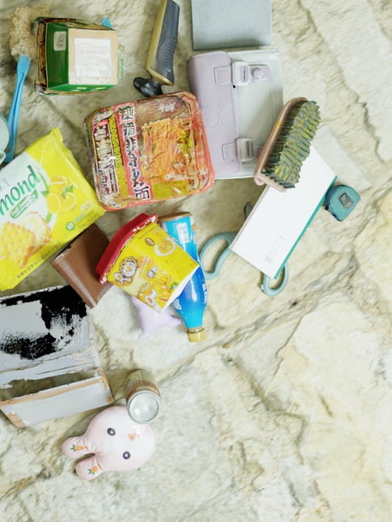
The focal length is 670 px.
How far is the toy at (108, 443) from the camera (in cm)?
115.6
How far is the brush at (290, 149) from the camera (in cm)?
100.2
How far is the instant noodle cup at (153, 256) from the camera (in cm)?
104.3
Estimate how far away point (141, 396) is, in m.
1.082
